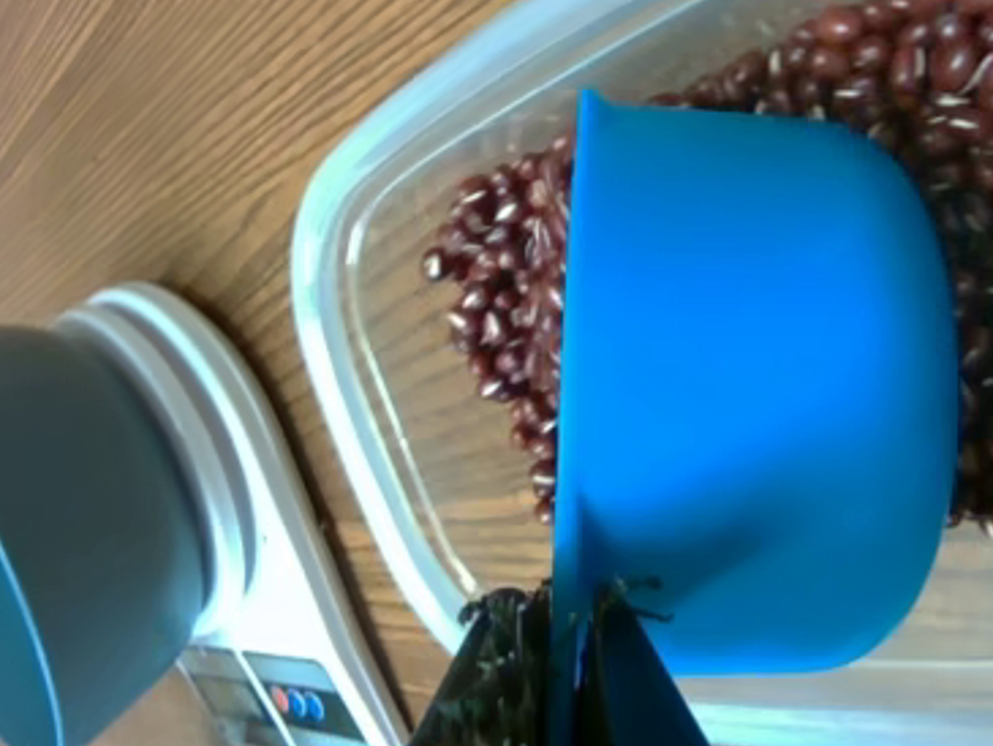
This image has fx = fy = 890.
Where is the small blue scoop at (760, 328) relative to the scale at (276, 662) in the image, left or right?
Right.
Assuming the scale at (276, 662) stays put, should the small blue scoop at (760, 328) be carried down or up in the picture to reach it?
Down.
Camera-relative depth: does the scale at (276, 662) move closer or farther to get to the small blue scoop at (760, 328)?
Closer.
